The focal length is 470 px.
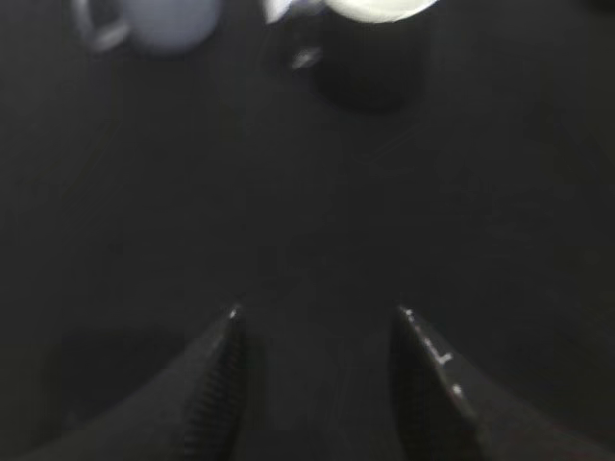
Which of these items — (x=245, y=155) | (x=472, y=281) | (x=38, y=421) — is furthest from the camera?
(x=245, y=155)

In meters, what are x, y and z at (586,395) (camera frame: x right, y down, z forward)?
(0.156, 0.101, 0.266)

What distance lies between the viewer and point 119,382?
0.885 feet

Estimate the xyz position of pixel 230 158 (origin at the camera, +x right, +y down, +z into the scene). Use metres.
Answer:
(-0.059, -0.042, 0.359)

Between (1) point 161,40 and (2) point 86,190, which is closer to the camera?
(2) point 86,190

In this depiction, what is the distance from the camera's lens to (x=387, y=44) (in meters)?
0.345

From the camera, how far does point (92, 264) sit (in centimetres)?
31.0

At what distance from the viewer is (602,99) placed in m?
0.394

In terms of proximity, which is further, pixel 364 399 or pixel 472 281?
pixel 472 281

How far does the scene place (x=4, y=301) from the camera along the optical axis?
0.297 m

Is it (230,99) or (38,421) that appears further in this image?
(230,99)

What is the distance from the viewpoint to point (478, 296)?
298mm

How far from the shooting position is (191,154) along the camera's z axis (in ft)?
1.185

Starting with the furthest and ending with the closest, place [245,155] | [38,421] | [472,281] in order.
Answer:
1. [245,155]
2. [472,281]
3. [38,421]

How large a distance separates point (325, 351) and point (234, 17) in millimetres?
331

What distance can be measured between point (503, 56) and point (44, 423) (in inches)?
17.21

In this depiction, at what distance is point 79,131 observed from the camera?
37.4 centimetres

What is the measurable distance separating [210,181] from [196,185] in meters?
0.011

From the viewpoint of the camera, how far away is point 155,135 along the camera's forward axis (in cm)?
37.1

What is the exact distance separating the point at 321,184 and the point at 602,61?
28.3cm

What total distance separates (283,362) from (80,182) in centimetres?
20.0

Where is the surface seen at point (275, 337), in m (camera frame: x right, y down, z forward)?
(-0.019, 0.074, 0.283)

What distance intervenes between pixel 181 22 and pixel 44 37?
0.138 metres
